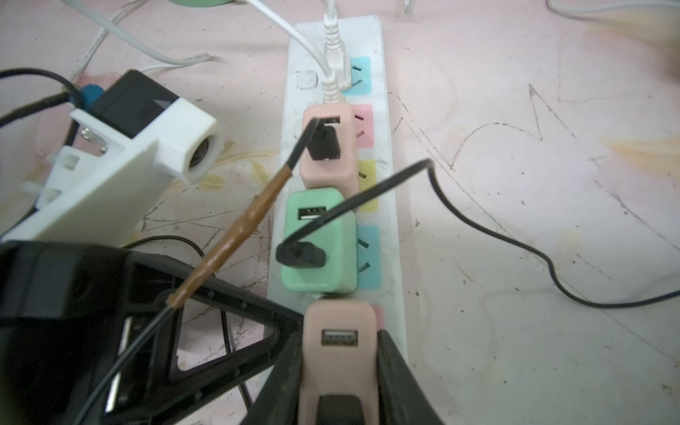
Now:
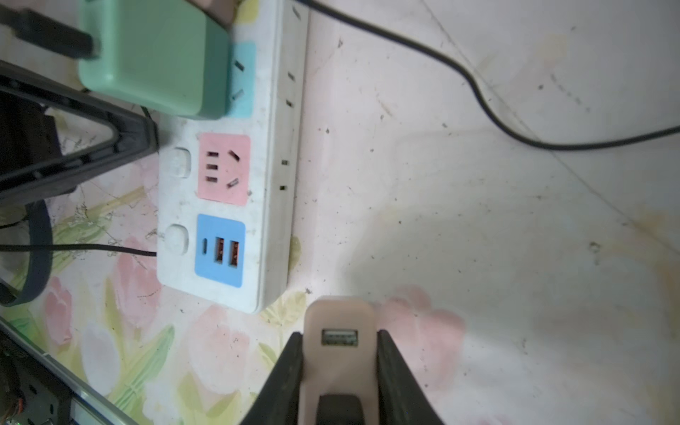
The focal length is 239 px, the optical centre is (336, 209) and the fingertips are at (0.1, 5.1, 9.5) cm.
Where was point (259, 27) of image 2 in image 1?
[380, 215]
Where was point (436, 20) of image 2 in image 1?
[487, 213]
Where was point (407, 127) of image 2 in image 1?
[487, 290]
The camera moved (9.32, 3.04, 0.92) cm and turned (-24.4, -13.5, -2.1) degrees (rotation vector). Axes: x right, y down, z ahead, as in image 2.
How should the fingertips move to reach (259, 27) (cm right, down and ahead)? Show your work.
Same point in image 1: (380, 215)
Lens distortion: small
Corrected for the turn = (380, 215) rotated by (24.4, 13.5, 2.1) degrees = (452, 106)
Disparity in x = 452 − 259 = 193 px
Pixels from centre = 452 − 336 = 116 px
Depth = (focal length × move right − pixels from centre × move ahead) ÷ disparity = (239 × 9.32 − 116 × 0.92) ÷ 193 = (2227.48 − 106.72) ÷ 193 = 2120.76 ÷ 193 = 11.0 cm
Right of the camera ≈ -3.6 cm
Down from the camera ≈ -7.8 cm
From the fingertips = (right, down, depth) − fingertips = (-3.6, -7.8, 11.0) − (0.1, 5.1, 9.5) = (-3.7, -12.9, 1.5) cm
If I closed now, would that point be between the fingertips? no
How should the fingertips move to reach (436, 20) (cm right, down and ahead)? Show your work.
Same point in image 1: (487, 213)
Lens distortion: small
Corrected for the turn = (487, 213) rotated by (24.4, 13.5, 2.1) degrees = (605, 102)
Disparity in x = 605 − 436 = 169 px
Pixels from centre = 605 − 336 = 269 px
Depth = (focal length × move right − pixels from centre × move ahead) ÷ disparity = (239 × 9.32 − 269 × 0.92) ÷ 169 = (2227.48 − 247.48) ÷ 169 = 1980 ÷ 169 = 11.7 cm
Right of the camera ≈ 4.9 cm
Down from the camera ≈ -8.7 cm
From the fingertips = (right, down, depth) − fingertips = (4.9, -8.7, 11.7) − (0.1, 5.1, 9.5) = (4.8, -13.8, 2.2) cm
If I closed now, would that point be between the fingertips? no
